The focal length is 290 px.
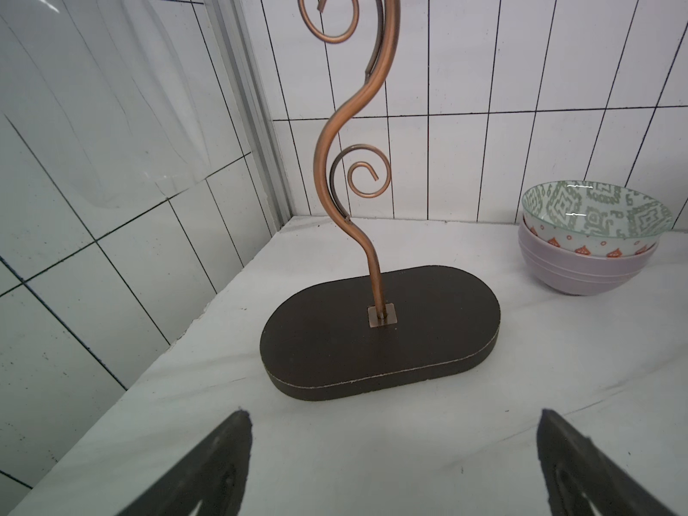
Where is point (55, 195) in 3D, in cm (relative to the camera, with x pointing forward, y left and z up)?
(26.8, 22.6, 4.7)

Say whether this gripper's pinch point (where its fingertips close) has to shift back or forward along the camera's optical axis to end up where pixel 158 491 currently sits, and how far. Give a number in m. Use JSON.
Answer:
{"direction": "back", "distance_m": 0.024}

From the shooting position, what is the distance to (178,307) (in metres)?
0.369

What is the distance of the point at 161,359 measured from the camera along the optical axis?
11.44 inches

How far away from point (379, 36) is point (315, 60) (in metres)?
0.293

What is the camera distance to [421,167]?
0.421 m

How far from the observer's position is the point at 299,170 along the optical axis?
500 mm

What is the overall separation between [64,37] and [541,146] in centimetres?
48.8

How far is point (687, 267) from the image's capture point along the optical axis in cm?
25.4

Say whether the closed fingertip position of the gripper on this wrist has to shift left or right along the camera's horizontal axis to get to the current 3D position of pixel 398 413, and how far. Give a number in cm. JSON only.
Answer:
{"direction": "right", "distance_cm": 2.7}

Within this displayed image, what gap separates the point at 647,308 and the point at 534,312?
102 millimetres

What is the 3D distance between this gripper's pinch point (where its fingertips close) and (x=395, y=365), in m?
0.126

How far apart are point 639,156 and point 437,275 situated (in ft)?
1.005

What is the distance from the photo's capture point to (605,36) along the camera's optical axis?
274 millimetres

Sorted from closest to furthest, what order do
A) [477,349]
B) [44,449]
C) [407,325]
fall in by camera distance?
[477,349] < [407,325] < [44,449]

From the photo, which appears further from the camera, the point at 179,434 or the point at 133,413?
the point at 133,413

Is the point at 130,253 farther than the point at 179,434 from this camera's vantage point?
Yes

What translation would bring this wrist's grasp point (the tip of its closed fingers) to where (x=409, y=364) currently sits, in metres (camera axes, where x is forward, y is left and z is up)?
(0.119, -0.036, -0.024)

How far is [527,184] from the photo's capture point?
0.377m

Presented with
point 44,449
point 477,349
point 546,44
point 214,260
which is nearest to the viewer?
point 477,349

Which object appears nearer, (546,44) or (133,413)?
(133,413)

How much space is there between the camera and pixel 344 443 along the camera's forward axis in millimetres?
199

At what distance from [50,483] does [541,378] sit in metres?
0.346

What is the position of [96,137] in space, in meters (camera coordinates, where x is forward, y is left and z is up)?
(0.292, 0.214, 0.099)

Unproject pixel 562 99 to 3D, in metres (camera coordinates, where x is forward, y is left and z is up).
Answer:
(0.316, -0.264, 0.180)

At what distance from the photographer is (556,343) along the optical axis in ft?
0.726

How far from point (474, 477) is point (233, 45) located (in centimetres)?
51.3
